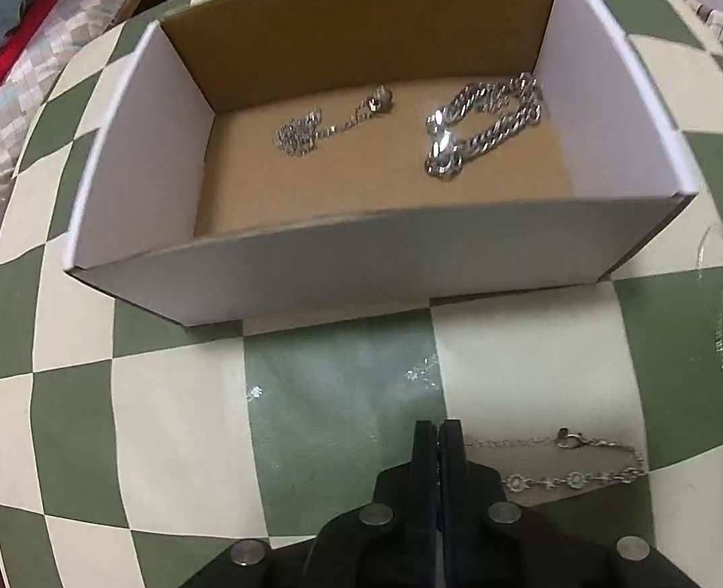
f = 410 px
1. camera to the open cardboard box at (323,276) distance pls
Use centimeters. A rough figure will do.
13 cm
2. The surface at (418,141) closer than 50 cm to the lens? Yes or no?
yes
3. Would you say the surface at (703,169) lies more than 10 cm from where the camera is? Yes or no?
yes
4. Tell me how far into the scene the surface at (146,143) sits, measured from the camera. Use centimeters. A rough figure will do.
15 cm
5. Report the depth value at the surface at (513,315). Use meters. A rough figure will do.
0.15 m
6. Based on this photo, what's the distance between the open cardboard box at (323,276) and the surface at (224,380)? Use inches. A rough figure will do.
3 in
